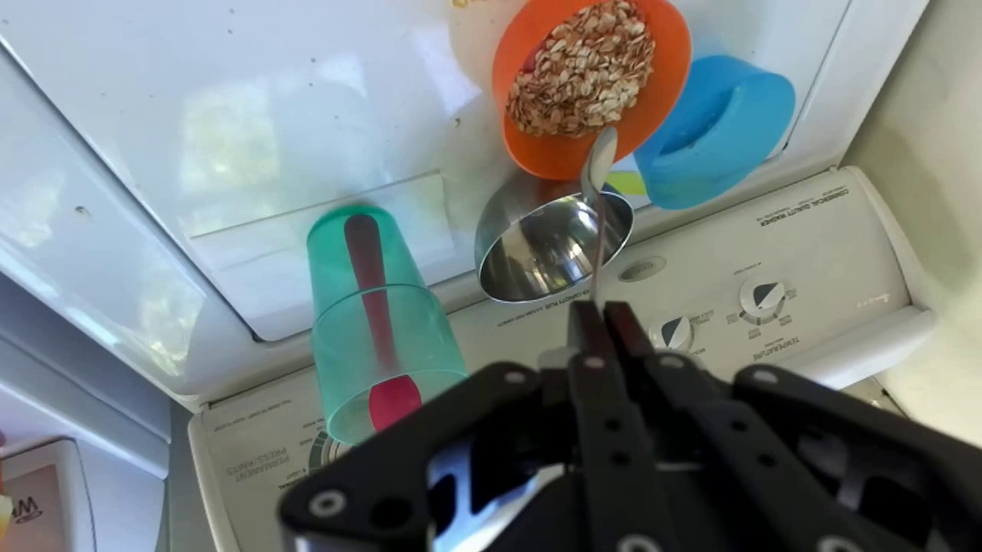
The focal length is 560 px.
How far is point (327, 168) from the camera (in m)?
0.350
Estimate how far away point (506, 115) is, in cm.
33.5
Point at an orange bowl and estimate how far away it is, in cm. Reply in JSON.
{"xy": [550, 156], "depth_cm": 36.5}
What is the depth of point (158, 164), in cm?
31.1
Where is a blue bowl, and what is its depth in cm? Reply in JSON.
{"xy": [717, 136], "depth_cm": 45.1}
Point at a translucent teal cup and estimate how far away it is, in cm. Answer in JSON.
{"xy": [387, 353], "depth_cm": 30.7}
